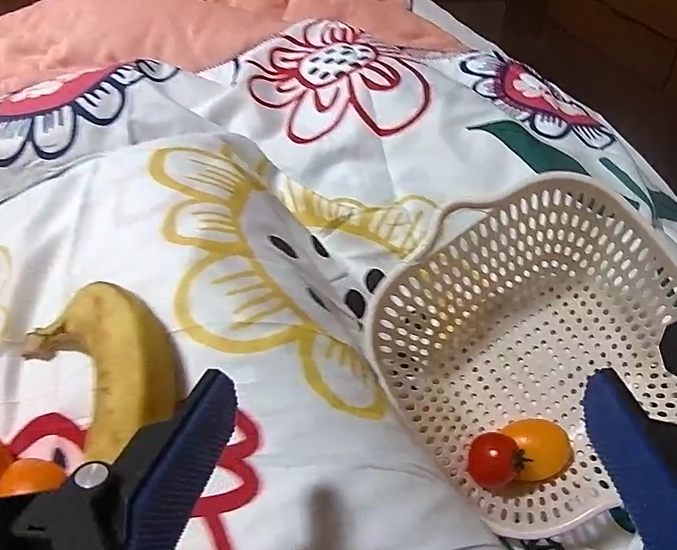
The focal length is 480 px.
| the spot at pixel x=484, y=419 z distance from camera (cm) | 28.0 |
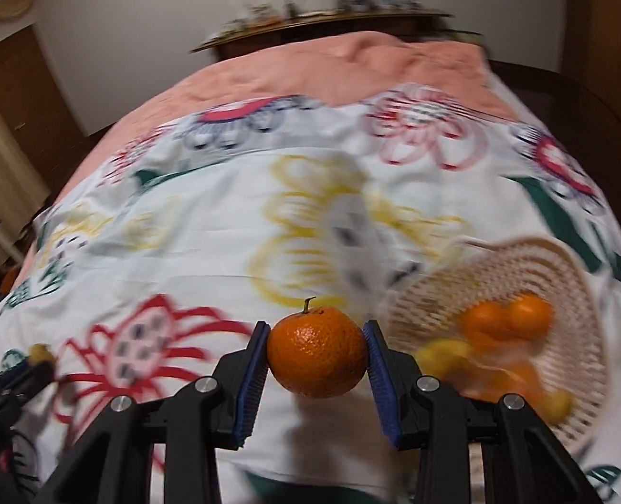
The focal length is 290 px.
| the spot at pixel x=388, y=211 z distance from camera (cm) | 29.9 |
